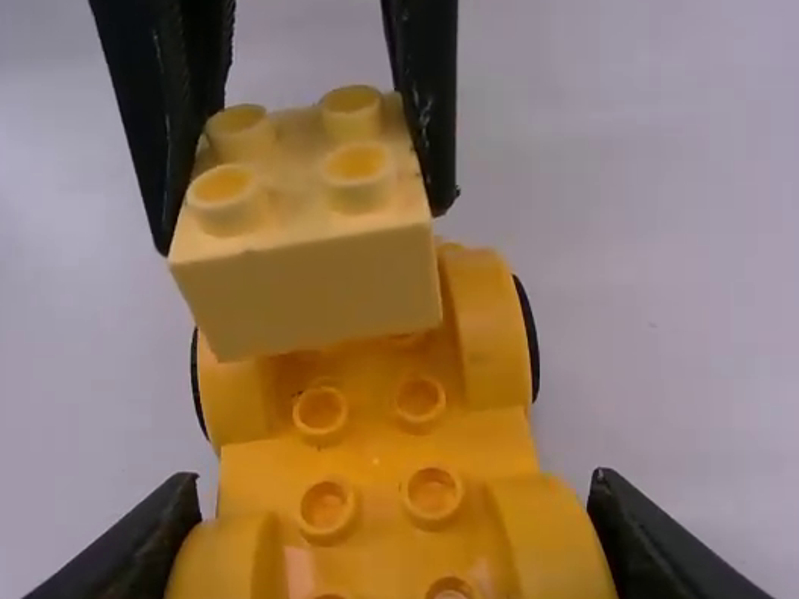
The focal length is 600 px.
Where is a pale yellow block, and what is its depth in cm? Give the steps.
Pixel: (326, 290)
Endpoints: (171, 243), (426, 202)
Span in the image = sqrt((426 - 171)**2 + (243 - 202)**2) = 258 px
Actual span ~ 3.2 cm
Distance from the camera = focal length * actual span / span in the image = 600 * 3.2 / 258 = 7.4 cm
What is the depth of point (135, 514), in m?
0.08
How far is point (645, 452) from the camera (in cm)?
11.3
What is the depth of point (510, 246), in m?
0.15
